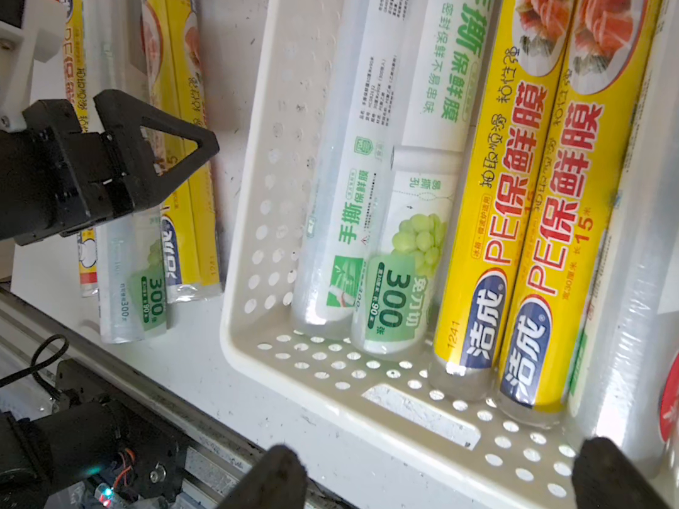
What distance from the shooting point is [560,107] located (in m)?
0.198

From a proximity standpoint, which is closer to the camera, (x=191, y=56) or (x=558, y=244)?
(x=558, y=244)

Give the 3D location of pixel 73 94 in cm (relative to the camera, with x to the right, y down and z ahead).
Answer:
(-23.9, -14.0, 44.4)

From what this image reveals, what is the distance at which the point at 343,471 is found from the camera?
0.335 metres

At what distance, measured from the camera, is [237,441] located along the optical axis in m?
0.411

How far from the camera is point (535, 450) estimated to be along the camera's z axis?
0.201m

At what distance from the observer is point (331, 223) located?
27.6cm

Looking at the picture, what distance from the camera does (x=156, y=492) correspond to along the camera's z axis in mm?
447

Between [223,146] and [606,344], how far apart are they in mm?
323

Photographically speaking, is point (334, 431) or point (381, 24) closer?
point (381, 24)

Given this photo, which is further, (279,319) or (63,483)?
(63,483)

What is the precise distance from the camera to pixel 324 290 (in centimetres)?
28.1

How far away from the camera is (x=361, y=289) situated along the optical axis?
0.264 metres

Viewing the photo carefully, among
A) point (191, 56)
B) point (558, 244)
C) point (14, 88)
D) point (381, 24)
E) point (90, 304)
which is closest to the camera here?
point (558, 244)

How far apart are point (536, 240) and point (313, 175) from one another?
151 mm

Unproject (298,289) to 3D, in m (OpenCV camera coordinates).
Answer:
(-0.024, 0.021, 0.293)

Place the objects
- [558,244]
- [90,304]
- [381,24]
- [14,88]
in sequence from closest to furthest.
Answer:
1. [558,244]
2. [381,24]
3. [14,88]
4. [90,304]

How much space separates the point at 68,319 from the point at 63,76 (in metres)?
0.245

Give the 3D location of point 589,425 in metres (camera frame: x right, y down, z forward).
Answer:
(0.123, 0.079, 0.192)

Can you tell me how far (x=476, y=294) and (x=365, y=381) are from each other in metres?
0.080

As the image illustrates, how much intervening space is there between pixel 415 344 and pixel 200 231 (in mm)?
208

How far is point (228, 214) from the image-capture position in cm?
38.4

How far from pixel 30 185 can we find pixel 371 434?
234 millimetres
